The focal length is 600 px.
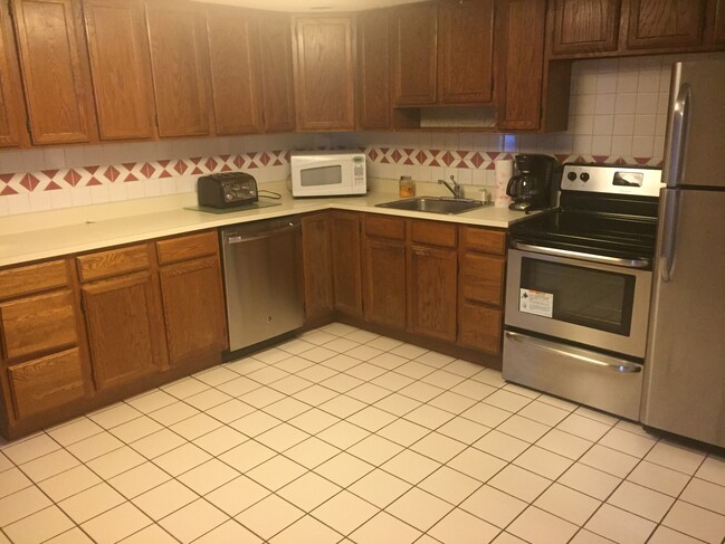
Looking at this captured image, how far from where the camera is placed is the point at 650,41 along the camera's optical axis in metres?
2.91

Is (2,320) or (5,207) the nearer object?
(2,320)

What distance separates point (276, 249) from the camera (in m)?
3.86

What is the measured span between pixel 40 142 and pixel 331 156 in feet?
6.13

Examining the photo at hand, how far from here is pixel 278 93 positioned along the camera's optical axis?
4.14 m

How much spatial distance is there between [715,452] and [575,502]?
0.80 meters

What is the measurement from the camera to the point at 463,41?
3.63 m

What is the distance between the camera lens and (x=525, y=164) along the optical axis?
3.61 metres

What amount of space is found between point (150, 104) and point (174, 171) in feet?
1.94

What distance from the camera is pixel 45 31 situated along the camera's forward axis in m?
3.00

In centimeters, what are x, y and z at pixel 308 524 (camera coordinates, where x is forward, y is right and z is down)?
(228, -21, 97)

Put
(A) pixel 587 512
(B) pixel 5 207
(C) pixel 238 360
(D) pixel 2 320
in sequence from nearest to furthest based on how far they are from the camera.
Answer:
(A) pixel 587 512 < (D) pixel 2 320 < (B) pixel 5 207 < (C) pixel 238 360

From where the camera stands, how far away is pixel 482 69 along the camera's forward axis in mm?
3595

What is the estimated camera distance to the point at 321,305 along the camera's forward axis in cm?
427

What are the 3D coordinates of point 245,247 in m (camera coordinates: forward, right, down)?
(3.68, -0.72, -0.15)

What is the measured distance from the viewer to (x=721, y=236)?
246 centimetres

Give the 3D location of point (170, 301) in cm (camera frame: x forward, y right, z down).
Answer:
(340, -110, 17)

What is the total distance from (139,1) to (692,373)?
340cm

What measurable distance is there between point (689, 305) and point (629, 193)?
0.88 meters

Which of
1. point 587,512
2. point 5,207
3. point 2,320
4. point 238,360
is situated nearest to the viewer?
point 587,512

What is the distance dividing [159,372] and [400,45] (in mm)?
2561

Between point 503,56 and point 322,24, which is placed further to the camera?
point 322,24

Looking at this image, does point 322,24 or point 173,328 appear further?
point 322,24
